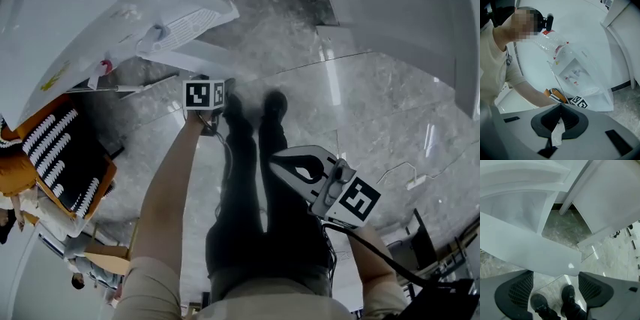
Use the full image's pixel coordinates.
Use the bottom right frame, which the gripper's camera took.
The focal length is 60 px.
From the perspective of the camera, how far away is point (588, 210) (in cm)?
45.4

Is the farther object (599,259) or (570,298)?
(599,259)

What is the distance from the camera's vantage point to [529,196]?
0.274 meters

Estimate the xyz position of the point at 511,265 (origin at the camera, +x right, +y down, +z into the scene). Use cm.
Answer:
(-31.4, 16.7, 33.1)

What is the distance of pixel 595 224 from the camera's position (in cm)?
44.5

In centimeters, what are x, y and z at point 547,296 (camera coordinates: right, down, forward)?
(-8.1, 39.7, 35.0)

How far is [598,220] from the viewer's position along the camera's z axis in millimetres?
417

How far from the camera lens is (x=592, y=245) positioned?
2.409 ft

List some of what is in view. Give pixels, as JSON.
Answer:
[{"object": "cabinet door", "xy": [519, 248]}]

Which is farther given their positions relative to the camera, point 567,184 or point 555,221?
point 555,221

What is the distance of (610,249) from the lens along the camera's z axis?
0.905 meters

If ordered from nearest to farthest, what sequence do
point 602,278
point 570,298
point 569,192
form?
1. point 602,278
2. point 570,298
3. point 569,192

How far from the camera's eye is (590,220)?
18.55 inches

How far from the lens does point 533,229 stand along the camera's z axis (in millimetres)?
397

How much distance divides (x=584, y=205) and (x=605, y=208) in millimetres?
173

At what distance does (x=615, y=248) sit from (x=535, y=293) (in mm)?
1415

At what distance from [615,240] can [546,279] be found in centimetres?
156.6

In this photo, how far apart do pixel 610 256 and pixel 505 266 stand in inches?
49.67
